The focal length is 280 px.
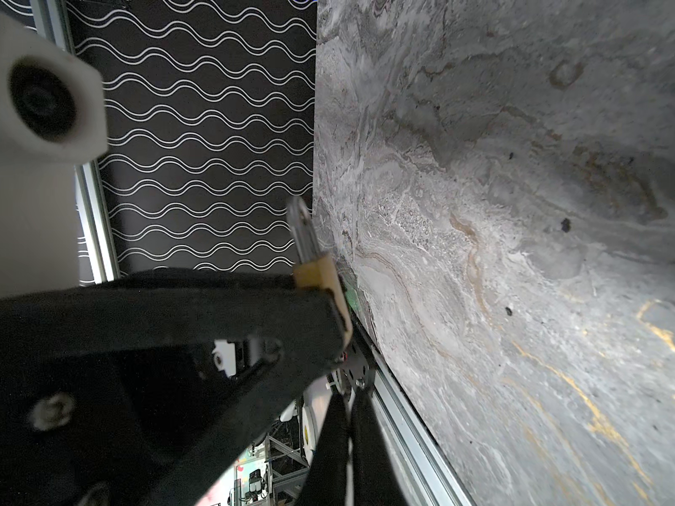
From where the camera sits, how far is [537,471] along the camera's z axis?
14.8 cm

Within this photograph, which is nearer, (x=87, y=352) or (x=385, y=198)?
(x=87, y=352)

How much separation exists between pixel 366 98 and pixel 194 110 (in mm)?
371

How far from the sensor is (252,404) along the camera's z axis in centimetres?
7.0

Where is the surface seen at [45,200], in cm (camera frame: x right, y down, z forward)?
(-9.5, -1.6, 9.6)

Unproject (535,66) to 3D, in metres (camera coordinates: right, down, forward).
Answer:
(0.098, -0.086, 0.133)

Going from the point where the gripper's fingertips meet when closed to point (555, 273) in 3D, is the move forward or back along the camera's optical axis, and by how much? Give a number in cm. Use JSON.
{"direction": "forward", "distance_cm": 3.6}

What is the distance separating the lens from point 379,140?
0.292 m

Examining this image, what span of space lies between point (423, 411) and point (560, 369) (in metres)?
0.141

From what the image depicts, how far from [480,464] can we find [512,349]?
0.282 ft

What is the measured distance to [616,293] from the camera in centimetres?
10.9

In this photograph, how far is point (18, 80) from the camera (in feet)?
0.266

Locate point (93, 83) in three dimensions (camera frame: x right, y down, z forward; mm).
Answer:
(-82, -54, 97)

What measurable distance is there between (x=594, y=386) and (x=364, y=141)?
0.938 ft

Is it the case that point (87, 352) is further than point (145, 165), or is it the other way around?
point (145, 165)

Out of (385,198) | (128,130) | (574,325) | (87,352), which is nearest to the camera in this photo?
(87,352)

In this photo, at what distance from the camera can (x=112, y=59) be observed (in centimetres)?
46.8

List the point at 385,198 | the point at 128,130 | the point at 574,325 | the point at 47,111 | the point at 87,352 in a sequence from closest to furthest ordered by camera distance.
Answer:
the point at 87,352 → the point at 47,111 → the point at 574,325 → the point at 385,198 → the point at 128,130

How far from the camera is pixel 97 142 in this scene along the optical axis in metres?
0.102

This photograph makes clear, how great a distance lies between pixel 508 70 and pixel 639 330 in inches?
5.14

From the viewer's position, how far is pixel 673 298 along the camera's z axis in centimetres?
9.4

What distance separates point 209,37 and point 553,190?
590 mm

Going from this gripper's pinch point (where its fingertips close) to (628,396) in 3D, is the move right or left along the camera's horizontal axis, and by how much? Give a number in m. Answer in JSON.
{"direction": "right", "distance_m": 0.112}

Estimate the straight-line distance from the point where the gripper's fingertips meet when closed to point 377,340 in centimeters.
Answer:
24.2

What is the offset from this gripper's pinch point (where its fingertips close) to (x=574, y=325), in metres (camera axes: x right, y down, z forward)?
(0.105, -0.017, 0.030)

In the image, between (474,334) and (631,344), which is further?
(474,334)

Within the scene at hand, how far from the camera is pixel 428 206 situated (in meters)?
0.222
